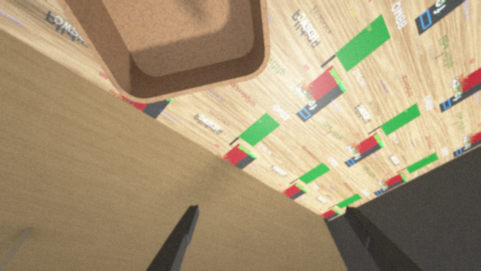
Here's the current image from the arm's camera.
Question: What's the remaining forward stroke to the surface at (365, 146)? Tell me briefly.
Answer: Approx. 22.5 centimeters.

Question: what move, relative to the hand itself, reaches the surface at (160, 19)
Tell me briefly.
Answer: That's 10.4 centimeters to the left, 13.7 centimeters up and 10.7 centimeters forward.

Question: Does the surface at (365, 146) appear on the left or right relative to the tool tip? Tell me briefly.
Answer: Right.

